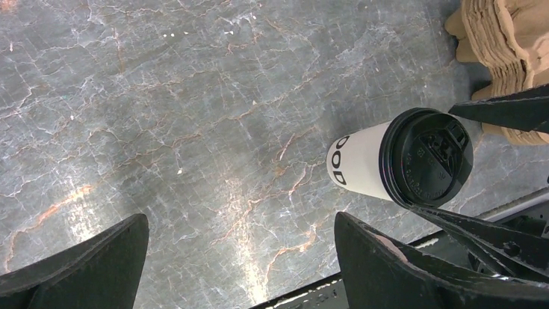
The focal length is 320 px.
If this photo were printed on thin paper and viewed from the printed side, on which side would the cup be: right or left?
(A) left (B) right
(B) right
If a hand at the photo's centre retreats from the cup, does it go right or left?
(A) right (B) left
(B) left
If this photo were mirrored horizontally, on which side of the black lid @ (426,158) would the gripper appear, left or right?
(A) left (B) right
(B) right
